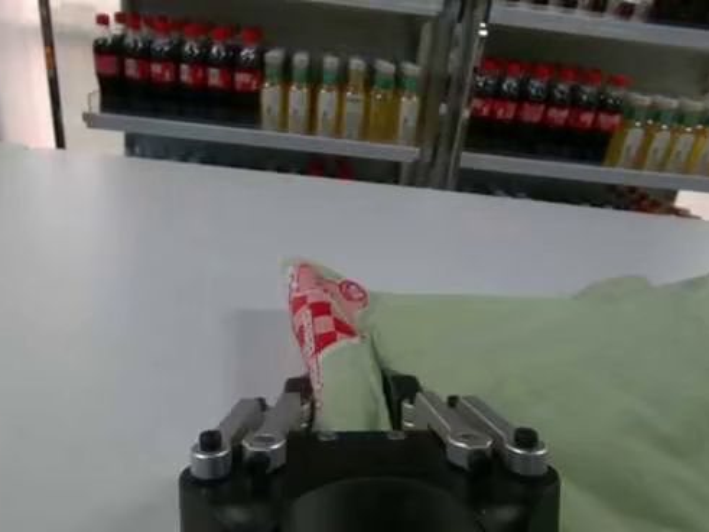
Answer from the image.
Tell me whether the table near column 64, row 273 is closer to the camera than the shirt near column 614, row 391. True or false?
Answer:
False.
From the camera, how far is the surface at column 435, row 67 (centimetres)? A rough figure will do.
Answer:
122
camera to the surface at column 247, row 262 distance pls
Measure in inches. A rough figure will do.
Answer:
14
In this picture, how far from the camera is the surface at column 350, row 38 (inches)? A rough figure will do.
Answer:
57
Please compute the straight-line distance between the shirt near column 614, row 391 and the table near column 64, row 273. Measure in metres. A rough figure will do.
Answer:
0.34
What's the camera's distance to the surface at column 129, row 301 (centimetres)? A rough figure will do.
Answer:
29
